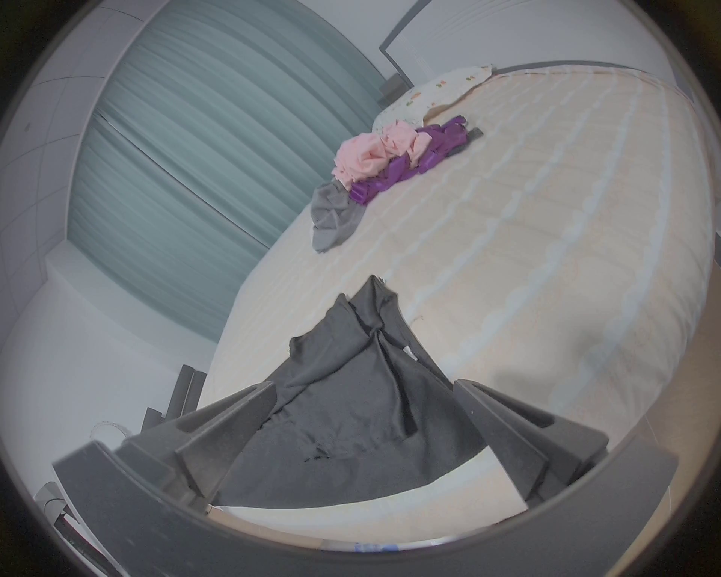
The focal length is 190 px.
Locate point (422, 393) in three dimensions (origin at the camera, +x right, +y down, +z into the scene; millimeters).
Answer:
(52, 87, 145)

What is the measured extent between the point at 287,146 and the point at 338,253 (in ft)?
4.616

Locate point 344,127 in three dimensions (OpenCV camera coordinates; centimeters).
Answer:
(-12.7, -126.7, 126.1)

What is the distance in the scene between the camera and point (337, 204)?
44.4cm

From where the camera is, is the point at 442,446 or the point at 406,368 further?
the point at 406,368

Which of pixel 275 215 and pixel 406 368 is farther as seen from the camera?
pixel 275 215

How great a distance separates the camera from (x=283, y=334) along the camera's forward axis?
1.326 ft

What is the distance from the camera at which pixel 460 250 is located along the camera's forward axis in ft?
0.676

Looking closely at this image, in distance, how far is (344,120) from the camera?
123.1 centimetres

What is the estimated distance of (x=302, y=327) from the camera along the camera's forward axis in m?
0.358

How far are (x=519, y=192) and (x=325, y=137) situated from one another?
5.223 ft

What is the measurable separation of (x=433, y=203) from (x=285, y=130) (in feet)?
5.057

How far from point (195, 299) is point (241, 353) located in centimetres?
197.1

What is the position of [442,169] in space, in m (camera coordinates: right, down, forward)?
(0.159, -0.229, 0.323)

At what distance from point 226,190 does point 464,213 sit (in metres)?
1.796

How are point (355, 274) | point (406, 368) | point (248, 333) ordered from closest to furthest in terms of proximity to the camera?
point (406, 368) < point (355, 274) < point (248, 333)

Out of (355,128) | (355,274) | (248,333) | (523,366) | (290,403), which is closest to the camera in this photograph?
(523,366)

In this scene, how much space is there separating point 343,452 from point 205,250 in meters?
2.088

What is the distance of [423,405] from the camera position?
13.9 cm

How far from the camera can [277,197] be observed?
144.5cm

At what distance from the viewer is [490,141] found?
0.262 metres

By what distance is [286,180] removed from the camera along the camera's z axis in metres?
1.388

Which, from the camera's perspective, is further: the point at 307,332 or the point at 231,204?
the point at 231,204
